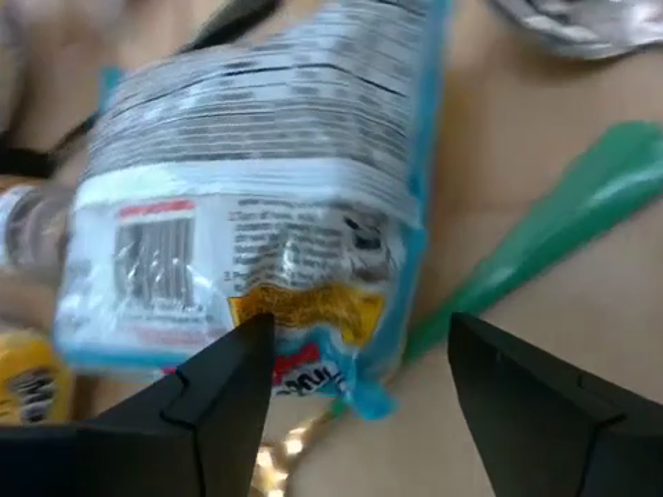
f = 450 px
Query: In the actual world, point (65, 296) is how far from point (439, 471), in centimetres? Round it. Digits only.
Result: 11
Query: Distance of the green spoon handle @ (554, 222) from the lens, in centimetres? Round it. Digits only.
Result: 12
Query: depth from camera for the packet @ (252, 222)
I need it in centimetres. Round it. Digits only.
Result: 10
Query: Is point (649, 257) at less than 30 cm from the camera? Answer yes or no.
Result: Yes
Query: What depth would a depth sensor at the camera report for point (65, 296), in centimetres? Round it. Digits only.
Result: 12
Query: nearer the camera? point (439, 471) or point (18, 126)
Result: point (439, 471)
Query: Along the viewing direction, how far away is point (274, 75), in centimetres? Round it. Digits only.
Result: 11
Query: How much distance separates the camera from point (231, 126), in centimetres? Round it. Digits only.
Result: 10
